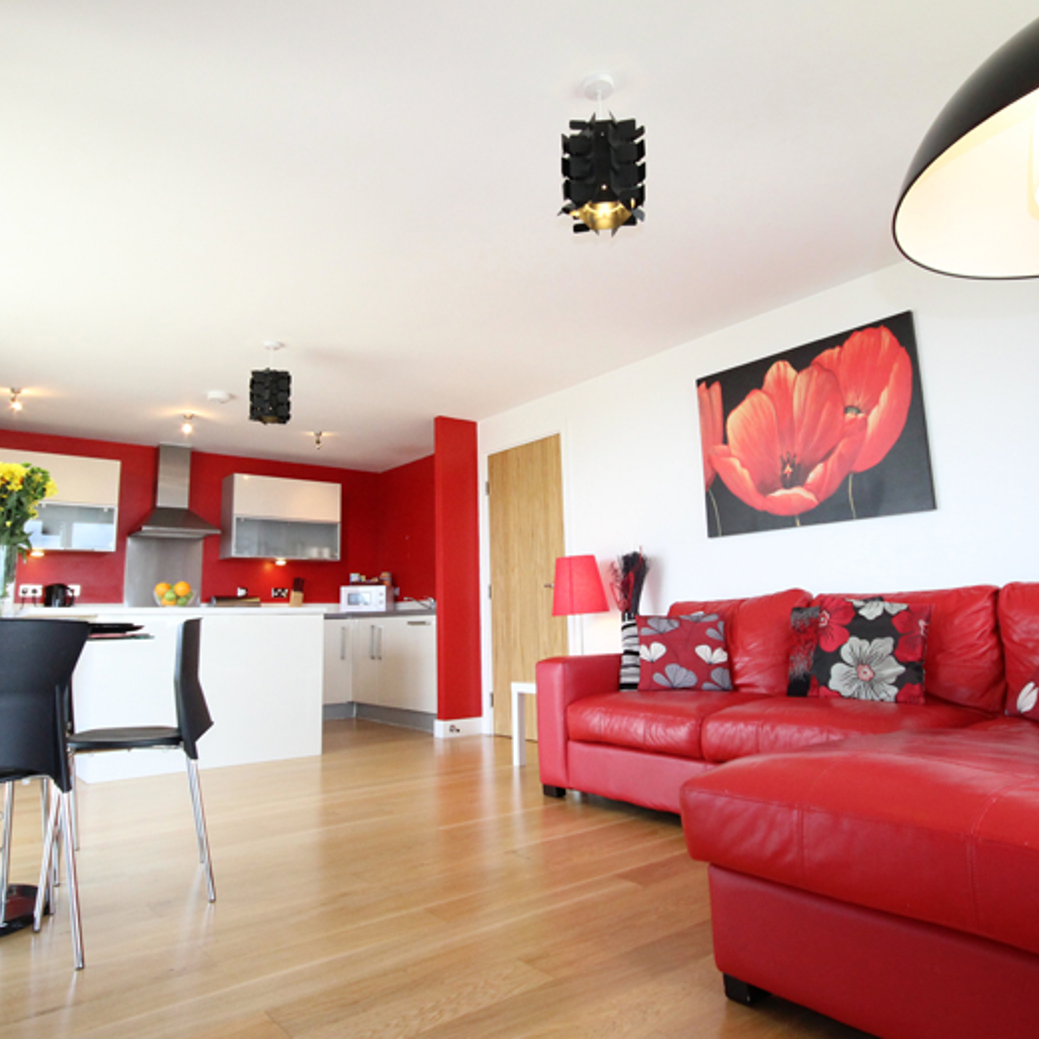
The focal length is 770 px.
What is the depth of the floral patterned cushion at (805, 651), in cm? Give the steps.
Edge pixels: (805, 607), (800, 696)
Actual span ≈ 39.4 cm
Span in pixels = sqrt((805 - 800)^2 + (696 - 607)^2) = 89 px
Depth = focal length * actual span / span in pixels = 770 * 39.4 / 89 = 340.9 cm
